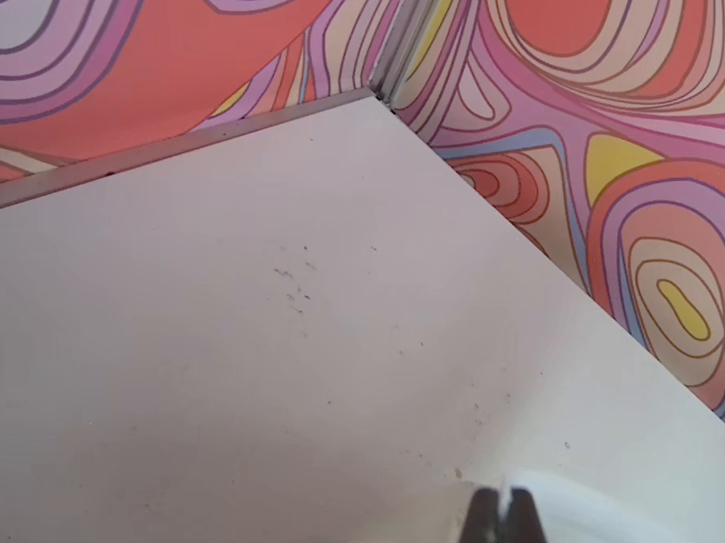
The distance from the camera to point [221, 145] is 0.602 m.
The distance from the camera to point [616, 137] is 0.612 m.
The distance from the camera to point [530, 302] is 0.615 m.
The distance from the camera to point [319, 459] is 0.434 m.
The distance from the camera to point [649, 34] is 0.538 m.
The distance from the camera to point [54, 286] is 0.459 m.
